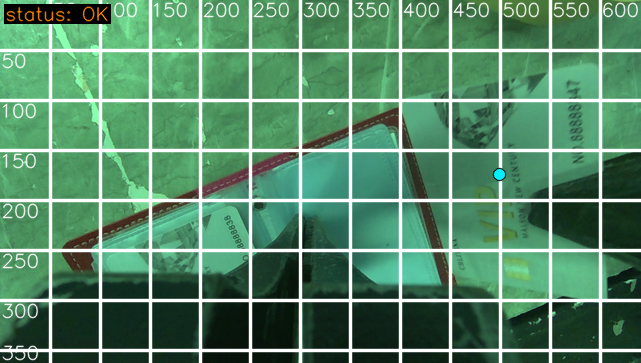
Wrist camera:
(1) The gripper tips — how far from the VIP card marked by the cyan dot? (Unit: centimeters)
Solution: My estimate: 8.0cm.
